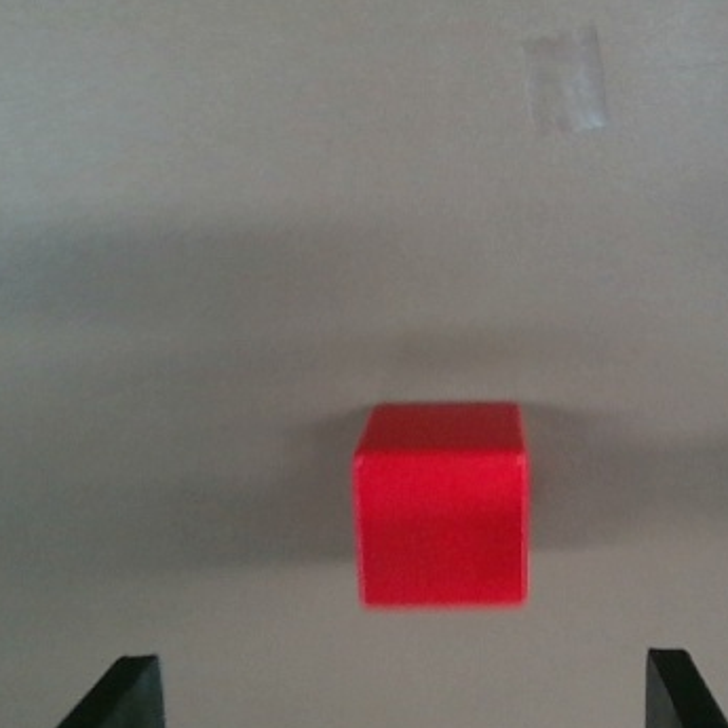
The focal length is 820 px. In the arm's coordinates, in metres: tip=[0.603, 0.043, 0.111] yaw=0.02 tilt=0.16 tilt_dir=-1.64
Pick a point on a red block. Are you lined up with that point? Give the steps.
Red block: pixel (442, 467)
Going straight down, the gripper lands at: (428, 511)
Error right in the picture ≈ 0.004 m
Error up in the picture ≈ 0.014 m
Picture right, in the arm's axes = (cos(yaw), sin(yaw)) = (cos(0.02), sin(0.02)) = (1.000, 0.020)
Picture up, in the arm's axes = (-sin(yaw), cos(yaw)) = (-0.020, 1.000)
Move = error right * picture right + error up * picture up = 0.004 * (1.000, 0.020) + 0.014 * (-0.020, 1.000) = (0.004, 0.014) m
Goal = tip + move = (0.603, 0.043) + (0.004, 0.014) = (0.607, 0.057) m
Distance to move = sqrt(0.004^2 + 0.014^2) = 0.015 m
Lined up (within 0.02 m)? 0.015 < 0.02, so yes
